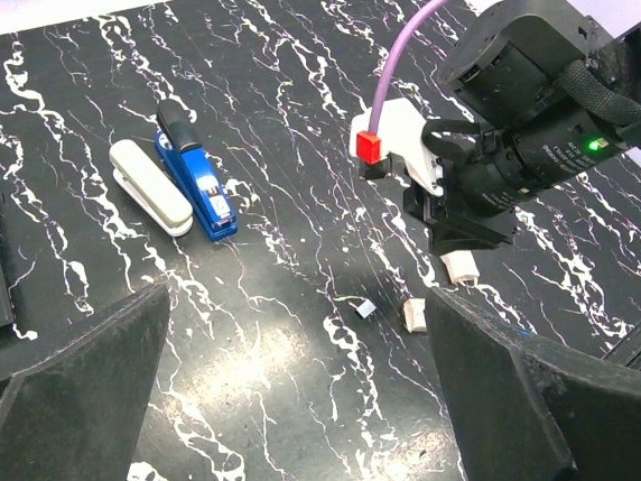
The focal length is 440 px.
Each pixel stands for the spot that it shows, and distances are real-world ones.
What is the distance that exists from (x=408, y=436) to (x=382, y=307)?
0.128m

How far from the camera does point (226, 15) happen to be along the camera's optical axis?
2.061ft

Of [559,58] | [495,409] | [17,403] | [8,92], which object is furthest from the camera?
[8,92]

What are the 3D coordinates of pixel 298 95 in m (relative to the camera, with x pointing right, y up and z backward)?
(-0.030, 0.193, -0.587)

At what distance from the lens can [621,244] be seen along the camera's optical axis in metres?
0.600

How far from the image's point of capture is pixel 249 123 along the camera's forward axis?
21.45 inches

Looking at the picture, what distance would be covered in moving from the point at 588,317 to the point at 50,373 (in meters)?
0.589

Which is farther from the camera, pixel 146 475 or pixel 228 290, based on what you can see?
pixel 228 290

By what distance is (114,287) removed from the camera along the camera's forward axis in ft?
1.351

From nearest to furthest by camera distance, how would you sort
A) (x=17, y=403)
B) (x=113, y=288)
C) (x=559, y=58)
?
(x=17, y=403) < (x=559, y=58) < (x=113, y=288)

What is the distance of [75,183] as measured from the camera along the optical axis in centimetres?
45.1

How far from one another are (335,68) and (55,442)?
62.1 cm

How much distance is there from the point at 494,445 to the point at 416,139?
0.846 ft

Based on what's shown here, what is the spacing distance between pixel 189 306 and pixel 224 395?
91 mm

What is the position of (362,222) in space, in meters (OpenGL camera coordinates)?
(0.049, 0.021, -0.516)

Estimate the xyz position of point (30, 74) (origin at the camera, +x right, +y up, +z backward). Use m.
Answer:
(-0.343, 0.196, -0.501)

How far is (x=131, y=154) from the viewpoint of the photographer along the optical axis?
0.425m

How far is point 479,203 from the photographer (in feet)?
1.105

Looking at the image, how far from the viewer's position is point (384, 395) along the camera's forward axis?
1.404ft

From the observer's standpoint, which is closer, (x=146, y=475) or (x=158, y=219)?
(x=146, y=475)

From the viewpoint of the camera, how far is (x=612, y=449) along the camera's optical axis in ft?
0.208

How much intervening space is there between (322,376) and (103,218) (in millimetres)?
273
